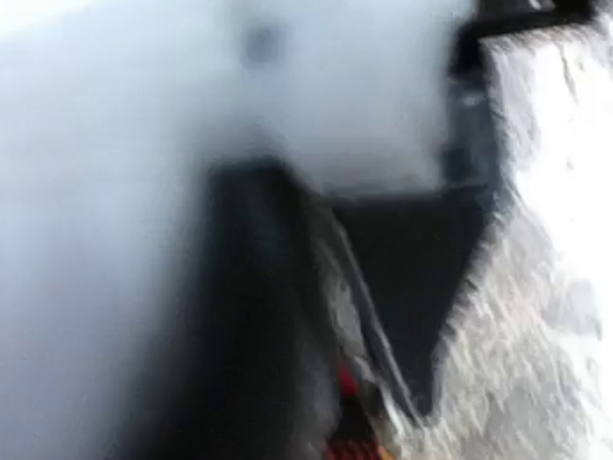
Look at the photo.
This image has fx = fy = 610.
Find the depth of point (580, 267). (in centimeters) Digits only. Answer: 14.1
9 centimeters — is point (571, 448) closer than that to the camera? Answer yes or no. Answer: No
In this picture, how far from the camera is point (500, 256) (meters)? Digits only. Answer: 0.144
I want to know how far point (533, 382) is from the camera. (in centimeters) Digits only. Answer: 14.0
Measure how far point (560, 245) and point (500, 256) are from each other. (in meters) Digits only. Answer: 0.016
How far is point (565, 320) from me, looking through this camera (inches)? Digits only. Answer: 5.5
